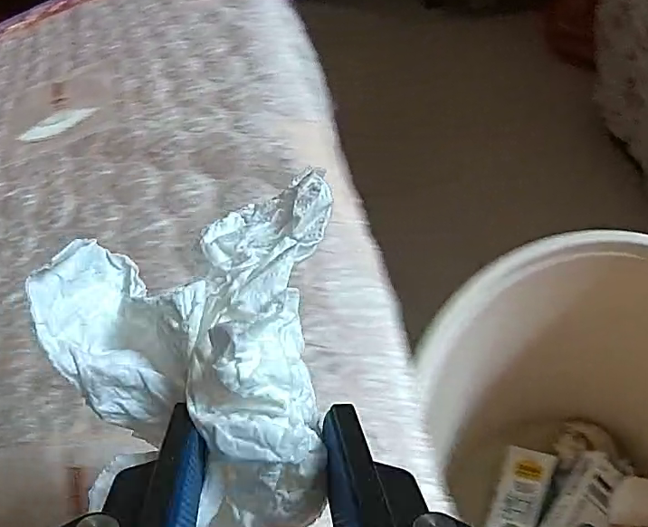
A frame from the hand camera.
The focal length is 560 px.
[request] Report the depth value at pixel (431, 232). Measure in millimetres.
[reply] About 878 mm from the camera.
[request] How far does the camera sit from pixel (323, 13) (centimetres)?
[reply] About 145.5 cm from the camera.
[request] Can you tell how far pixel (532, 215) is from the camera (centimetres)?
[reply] The depth is 85.7 cm.
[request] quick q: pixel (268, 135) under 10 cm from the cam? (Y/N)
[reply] N.
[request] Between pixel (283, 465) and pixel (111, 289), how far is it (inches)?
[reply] Roughly 2.3 in in a straight line.
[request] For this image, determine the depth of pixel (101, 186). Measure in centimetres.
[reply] Somewhere near 32.6 cm.
